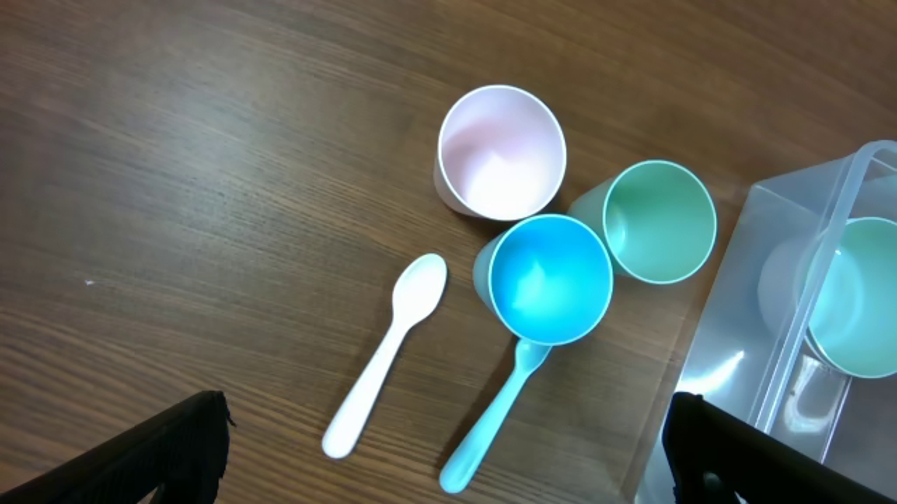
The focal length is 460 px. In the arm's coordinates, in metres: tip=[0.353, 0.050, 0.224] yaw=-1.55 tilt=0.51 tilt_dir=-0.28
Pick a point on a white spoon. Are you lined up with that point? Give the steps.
White spoon: pixel (418, 289)
Going straight down, the gripper lands at: (393, 310)
Offset right in the picture: about 0.017 m
Offset up in the picture: about 0.015 m
Picture right, in the arm's axes = (cos(yaw), sin(yaw)) = (cos(-1.55), sin(-1.55)) = (0.021, -1.000)
Picture up, in the arm's axes = (-sin(yaw), cos(yaw)) = (1.000, 0.021)
Move = offset right * picture right + offset up * picture up = 0.017 * (0.021, -1.000) + 0.015 * (1.000, 0.021) = (0.015, -0.017) m
Target = tip + move = (0.353, 0.050) + (0.015, -0.017) = (0.368, 0.033) m
Distance to move = sqrt(0.015^2 + (-0.017)^2) = 0.023 m
Lined up (within 0.02 m)? 0.023 >= 0.02, so no
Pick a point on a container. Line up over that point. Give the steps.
Container: pixel (754, 370)
Going straight down, the gripper lands at: (393, 310)
Offset right in the picture: about 0.231 m
Offset up in the picture: about -0.035 m
Picture right, in the arm's axes = (cos(yaw), sin(yaw)) = (cos(-1.55), sin(-1.55)) = (0.021, -1.000)
Picture up, in the arm's axes = (-sin(yaw), cos(yaw)) = (1.000, 0.021)
Move = offset right * picture right + offset up * picture up = 0.231 * (0.021, -1.000) + (-0.035) * (1.000, 0.021) = (-0.030, -0.232) m
Target = tip + move = (0.353, 0.050) + (-0.030, -0.232) = (0.323, -0.182) m
Distance to move = sqrt((-0.030)^2 + (-0.232)^2) = 0.234 m
Already lined up (within 0.02 m)? 0.234 >= 0.02, so no
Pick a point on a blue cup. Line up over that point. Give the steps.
Blue cup: pixel (543, 270)
Going straight down, the gripper lands at: (393, 310)
Offset right in the picture: about 0.109 m
Offset up in the picture: about 0.029 m
Picture right, in the arm's axes = (cos(yaw), sin(yaw)) = (cos(-1.55), sin(-1.55)) = (0.021, -1.000)
Picture up, in the arm's axes = (-sin(yaw), cos(yaw)) = (1.000, 0.021)
Move = offset right * picture right + offset up * picture up = 0.109 * (0.021, -1.000) + 0.029 * (1.000, 0.021) = (0.031, -0.108) m
Target = tip + move = (0.353, 0.050) + (0.031, -0.108) = (0.384, -0.058) m
Distance to move = sqrt(0.031^2 + (-0.108)^2) = 0.112 m
Already lined up (within 0.02 m)? 0.112 >= 0.02, so no
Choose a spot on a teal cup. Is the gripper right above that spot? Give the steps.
Teal cup: pixel (851, 338)
Going straight down, the gripper lands at: (393, 310)
Offset right in the picture: about 0.371 m
Offset up in the picture: about -0.025 m
Picture right, in the arm's axes = (cos(yaw), sin(yaw)) = (cos(-1.55), sin(-1.55)) = (0.021, -1.000)
Picture up, in the arm's axes = (-sin(yaw), cos(yaw)) = (1.000, 0.021)
Move = offset right * picture right + offset up * picture up = 0.371 * (0.021, -1.000) + (-0.025) * (1.000, 0.021) = (-0.017, -0.372) m
Target = tip + move = (0.353, 0.050) + (-0.017, -0.372) = (0.336, -0.322) m
Distance to move = sqrt((-0.017)^2 + (-0.372)^2) = 0.372 m
Lined up (within 0.02 m)? 0.372 >= 0.02, so no
